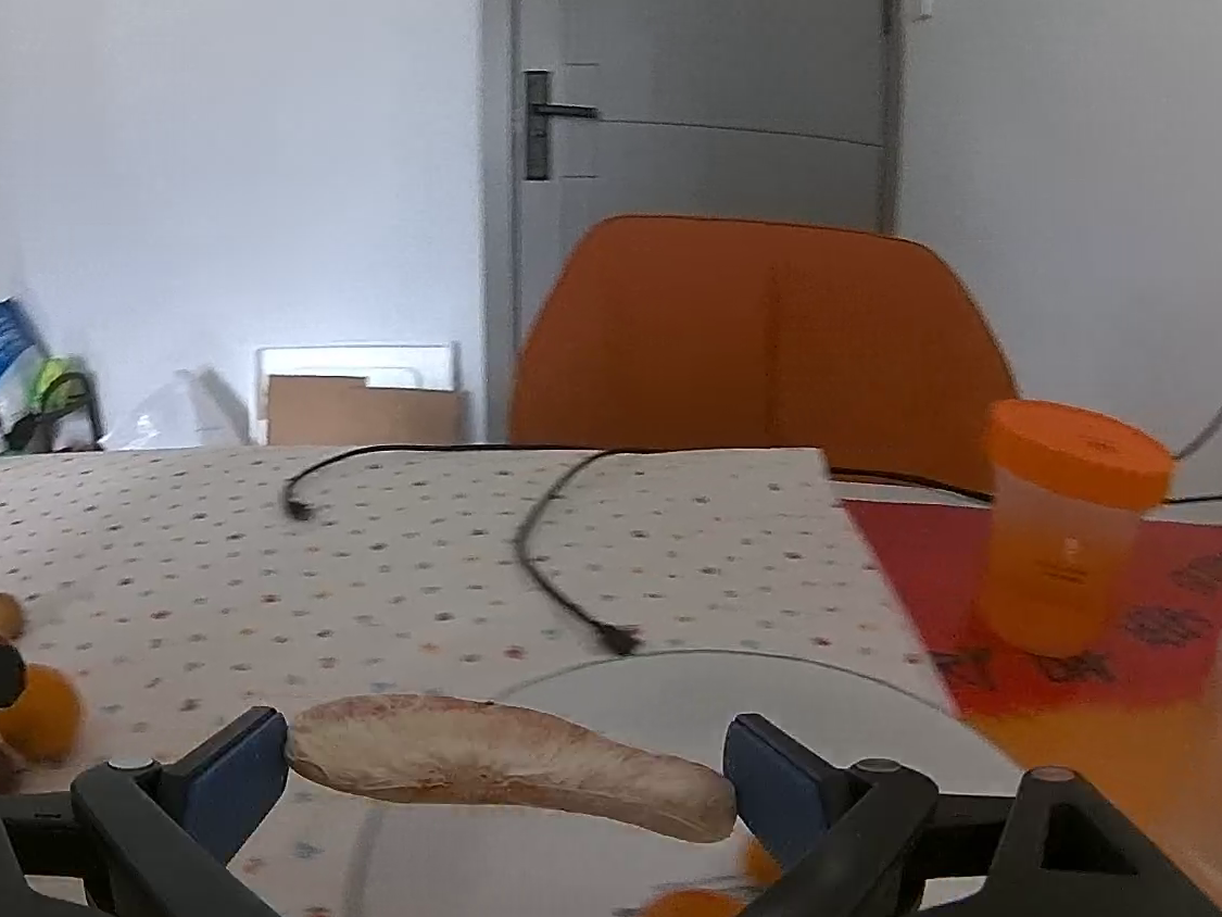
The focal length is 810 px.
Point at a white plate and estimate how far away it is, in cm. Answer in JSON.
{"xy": [440, 875], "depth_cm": 20.4}
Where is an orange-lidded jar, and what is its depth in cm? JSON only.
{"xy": [1080, 478], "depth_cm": 28.9}
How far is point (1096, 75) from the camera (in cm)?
71.3
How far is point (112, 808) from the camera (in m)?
0.076
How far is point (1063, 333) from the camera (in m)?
0.909
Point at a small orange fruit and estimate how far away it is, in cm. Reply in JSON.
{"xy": [41, 723], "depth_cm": 26.2}
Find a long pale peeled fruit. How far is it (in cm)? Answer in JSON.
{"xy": [386, 748], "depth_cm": 11.8}
